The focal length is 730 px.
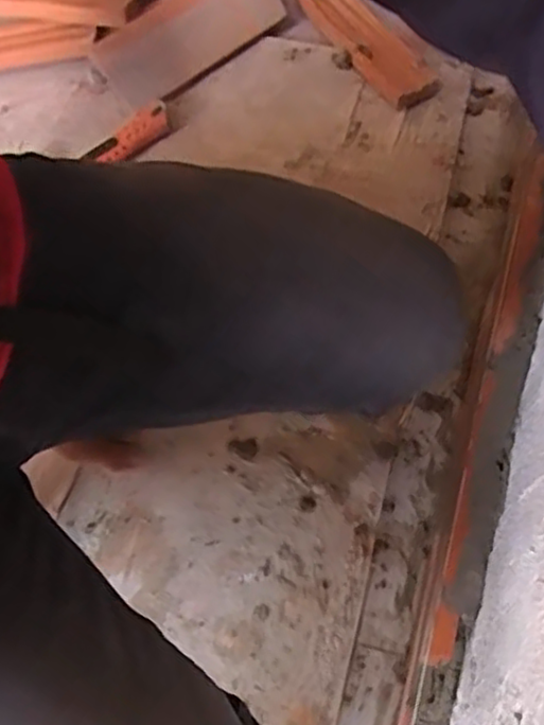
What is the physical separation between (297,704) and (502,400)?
0.305m

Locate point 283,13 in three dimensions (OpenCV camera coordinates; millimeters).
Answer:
(17, -415, 940)

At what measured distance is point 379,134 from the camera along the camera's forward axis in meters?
0.867

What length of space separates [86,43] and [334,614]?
708 mm

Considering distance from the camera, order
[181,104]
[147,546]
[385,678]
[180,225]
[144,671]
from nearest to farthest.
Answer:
[144,671] → [180,225] → [385,678] → [147,546] → [181,104]

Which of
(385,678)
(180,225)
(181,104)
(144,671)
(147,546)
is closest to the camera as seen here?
(144,671)

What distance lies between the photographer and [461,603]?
1.666ft

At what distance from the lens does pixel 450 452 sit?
70.1 cm

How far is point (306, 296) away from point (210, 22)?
23.34 inches

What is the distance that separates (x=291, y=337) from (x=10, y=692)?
0.834 feet

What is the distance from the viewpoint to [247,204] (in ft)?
1.616

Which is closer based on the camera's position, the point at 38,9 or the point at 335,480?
the point at 335,480

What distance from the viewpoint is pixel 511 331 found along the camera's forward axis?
1.986ft

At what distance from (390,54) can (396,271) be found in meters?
0.513

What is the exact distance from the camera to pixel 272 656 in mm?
604

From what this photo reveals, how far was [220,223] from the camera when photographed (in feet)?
1.583

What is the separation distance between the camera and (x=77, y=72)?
0.926 metres

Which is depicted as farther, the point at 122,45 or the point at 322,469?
the point at 122,45

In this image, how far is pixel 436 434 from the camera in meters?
0.717

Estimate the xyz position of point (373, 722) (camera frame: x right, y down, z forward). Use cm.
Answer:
(8.7, 31.1, 59.3)

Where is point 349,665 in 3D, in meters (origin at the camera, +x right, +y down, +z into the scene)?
(0.067, 0.264, 0.606)

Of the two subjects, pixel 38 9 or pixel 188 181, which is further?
pixel 38 9

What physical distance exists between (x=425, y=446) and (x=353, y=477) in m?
0.081
